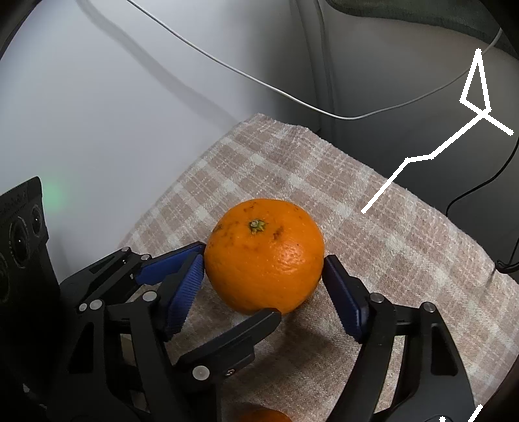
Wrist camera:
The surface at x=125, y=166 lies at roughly 17.1cm from the camera.
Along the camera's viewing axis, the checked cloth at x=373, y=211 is 13.5cm out.
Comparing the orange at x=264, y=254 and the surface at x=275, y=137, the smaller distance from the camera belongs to the orange at x=264, y=254.
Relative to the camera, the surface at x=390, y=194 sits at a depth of 13.6cm.
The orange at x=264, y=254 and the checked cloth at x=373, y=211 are 9.6cm apart.
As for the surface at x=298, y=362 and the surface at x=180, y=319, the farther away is the surface at x=298, y=362.
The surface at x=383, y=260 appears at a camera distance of 11.6cm.
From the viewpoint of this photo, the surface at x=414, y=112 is 18.1cm away.
